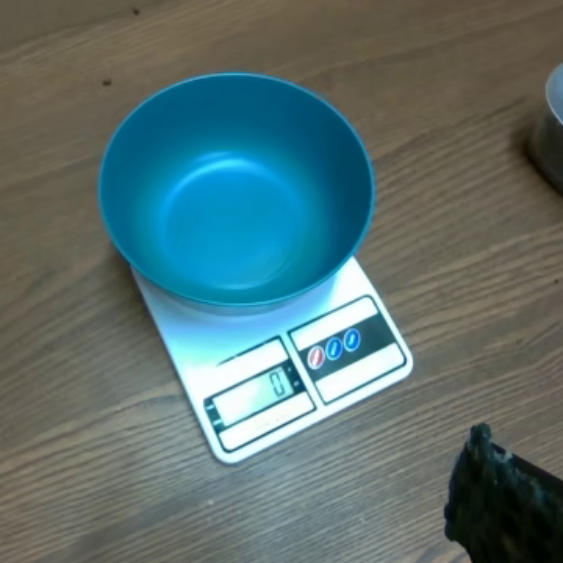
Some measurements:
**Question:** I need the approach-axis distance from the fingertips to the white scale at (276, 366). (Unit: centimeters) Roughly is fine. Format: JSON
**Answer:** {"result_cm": 21}

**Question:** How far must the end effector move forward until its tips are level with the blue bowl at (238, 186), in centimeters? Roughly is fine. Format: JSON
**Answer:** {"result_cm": 30}

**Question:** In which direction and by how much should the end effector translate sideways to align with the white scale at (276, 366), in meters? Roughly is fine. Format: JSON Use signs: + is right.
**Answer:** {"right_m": 0.04}

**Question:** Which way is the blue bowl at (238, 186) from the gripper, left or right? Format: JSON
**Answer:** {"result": "right"}

